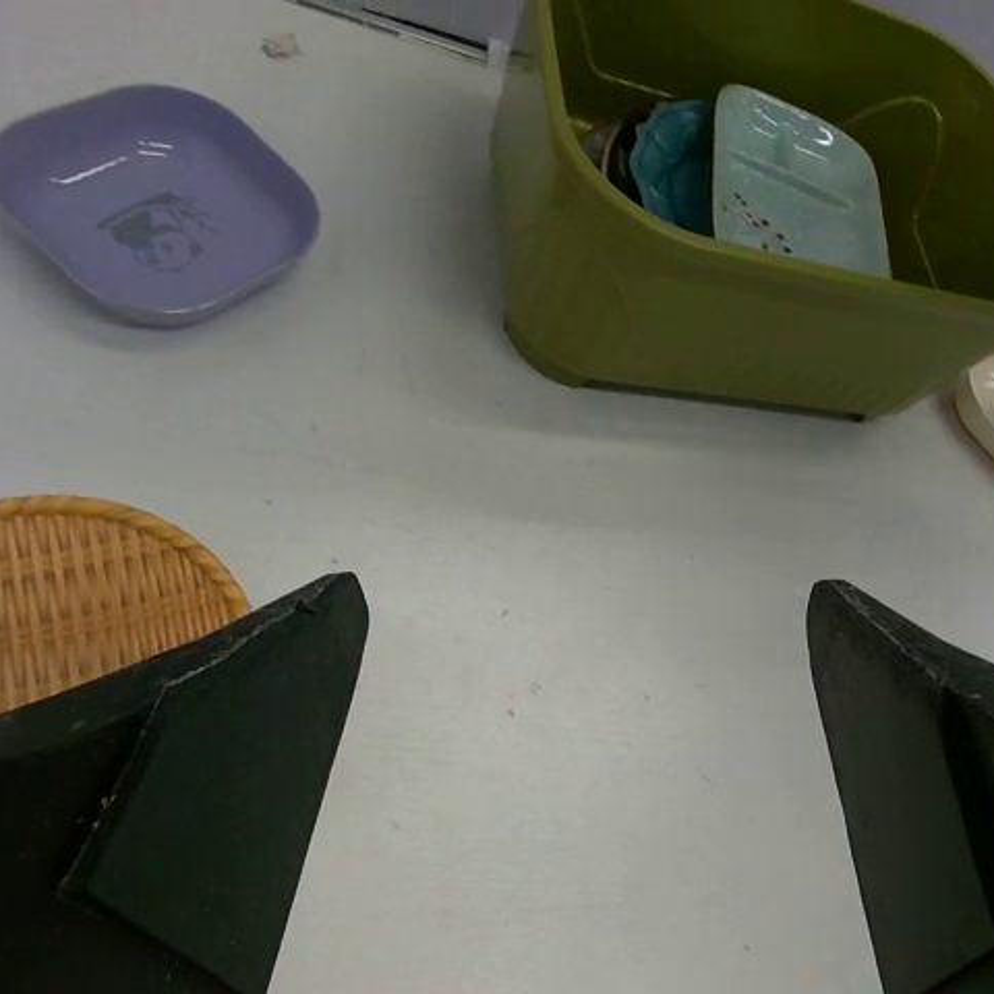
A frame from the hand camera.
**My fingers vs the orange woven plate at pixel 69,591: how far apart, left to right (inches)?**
Left 9.4 inches.

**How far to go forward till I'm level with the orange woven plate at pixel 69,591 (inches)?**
Approx. 4.5 inches.

